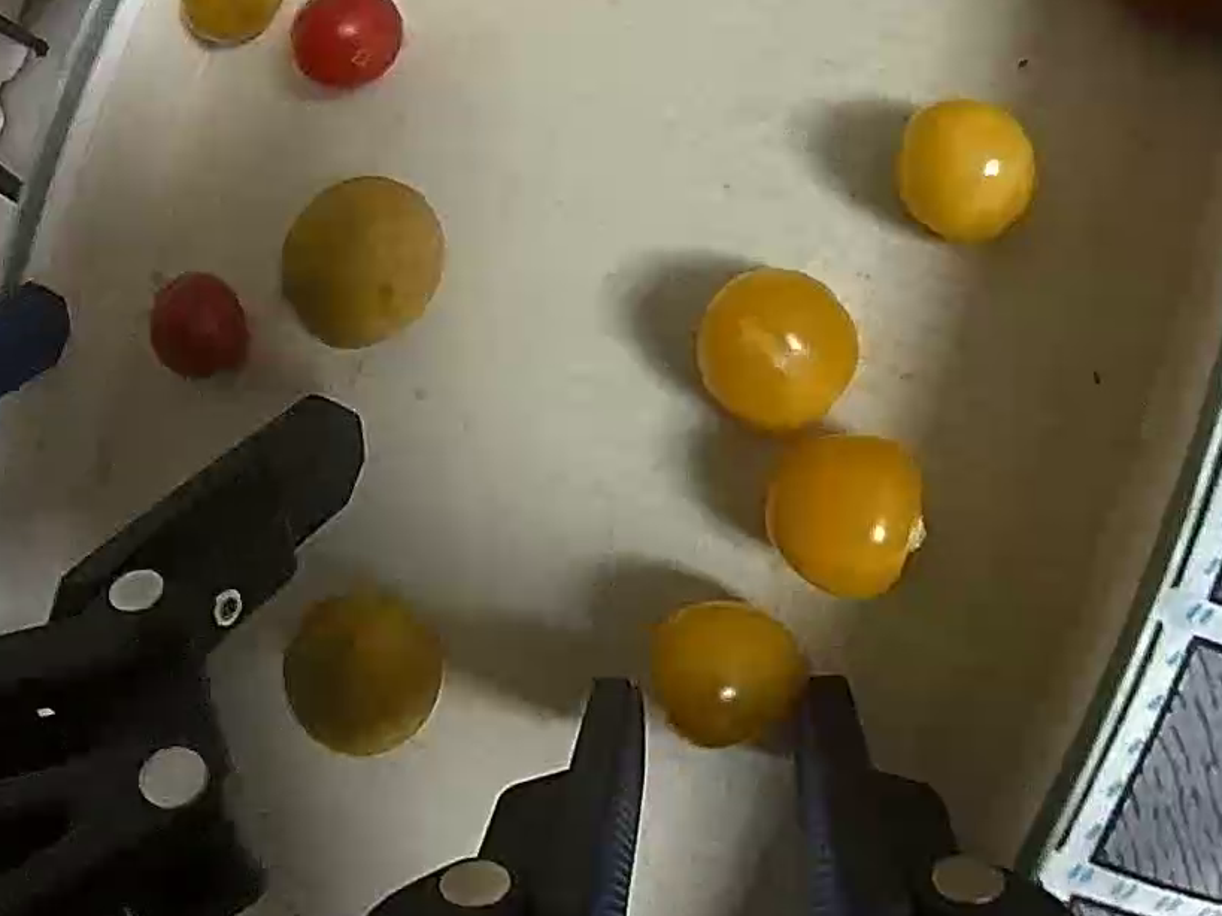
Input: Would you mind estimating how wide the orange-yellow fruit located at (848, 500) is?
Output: approximately 0.8 inches
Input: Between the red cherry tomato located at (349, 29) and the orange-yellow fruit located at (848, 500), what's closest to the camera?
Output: the orange-yellow fruit
